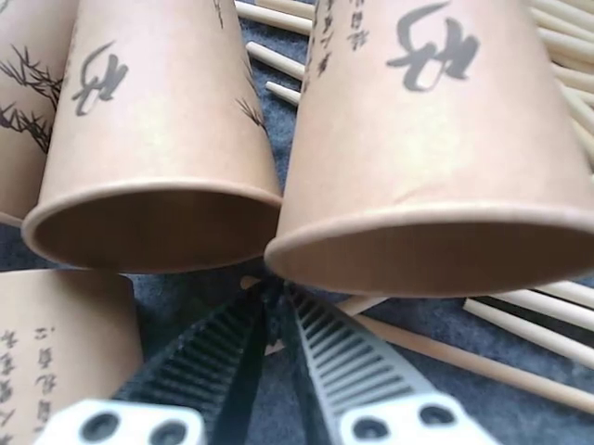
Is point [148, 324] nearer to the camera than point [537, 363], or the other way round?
Point [537, 363]
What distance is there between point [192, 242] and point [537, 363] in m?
~0.124m
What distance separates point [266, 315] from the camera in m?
~0.126m
